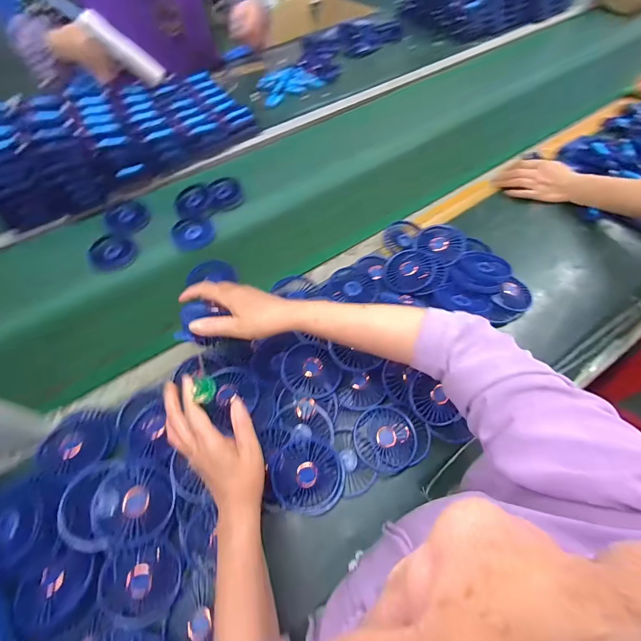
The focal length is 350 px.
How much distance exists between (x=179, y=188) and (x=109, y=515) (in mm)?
617

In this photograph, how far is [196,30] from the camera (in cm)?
95.2

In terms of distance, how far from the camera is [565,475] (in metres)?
0.216

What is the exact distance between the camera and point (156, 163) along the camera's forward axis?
0.763 meters

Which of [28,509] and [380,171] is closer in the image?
[28,509]

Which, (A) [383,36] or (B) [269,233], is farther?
(A) [383,36]

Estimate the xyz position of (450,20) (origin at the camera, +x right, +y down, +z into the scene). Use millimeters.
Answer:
(389, -892, 1026)

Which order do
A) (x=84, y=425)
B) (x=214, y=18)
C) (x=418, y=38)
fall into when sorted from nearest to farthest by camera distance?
(x=84, y=425) < (x=214, y=18) < (x=418, y=38)

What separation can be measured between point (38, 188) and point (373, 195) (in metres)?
0.645

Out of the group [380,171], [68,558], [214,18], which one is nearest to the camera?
[68,558]

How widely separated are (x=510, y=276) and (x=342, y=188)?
37.0cm

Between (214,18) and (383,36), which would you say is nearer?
(214,18)

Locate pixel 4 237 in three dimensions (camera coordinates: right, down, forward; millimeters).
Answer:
(-590, -156, 662)

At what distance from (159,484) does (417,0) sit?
1401 millimetres

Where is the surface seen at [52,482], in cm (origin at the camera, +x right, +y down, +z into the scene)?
(-33.6, 20.3, 44.2)

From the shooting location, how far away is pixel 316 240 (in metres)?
0.751

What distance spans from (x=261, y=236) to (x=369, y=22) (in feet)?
2.961

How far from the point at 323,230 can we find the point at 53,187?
53.0 cm

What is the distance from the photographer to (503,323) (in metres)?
0.572

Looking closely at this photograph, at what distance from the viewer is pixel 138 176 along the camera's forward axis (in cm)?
75.5

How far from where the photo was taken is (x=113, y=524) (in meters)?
0.413

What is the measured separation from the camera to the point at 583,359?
1.778ft

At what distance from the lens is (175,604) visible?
0.405m
